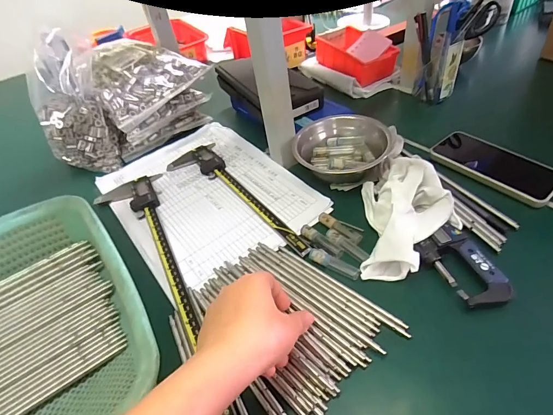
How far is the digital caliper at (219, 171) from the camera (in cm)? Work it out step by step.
Endpoints: (174, 160), (311, 248)
True span ≈ 21.8 cm
Span in pixels = √((311 - 174)² + (248 - 160)²) = 163 px
Focal length ≈ 350 px
Depth = focal length · true span / span in pixels = 350 · 21.8 / 163 = 46.8 cm
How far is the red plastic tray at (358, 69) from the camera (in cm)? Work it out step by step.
Endpoints: (317, 35), (391, 74)
True span ≈ 16.5 cm
Span in pixels = √((391 - 317)² + (74 - 35)²) = 84 px
Depth = focal length · true span / span in pixels = 350 · 16.5 / 84 = 68.8 cm
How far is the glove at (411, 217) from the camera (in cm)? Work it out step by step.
Endpoints: (401, 156), (401, 280)
True span ≈ 14.2 cm
Span in pixels = 280 - 156 = 124 px
Depth = focal length · true span / span in pixels = 350 · 14.2 / 124 = 40.1 cm
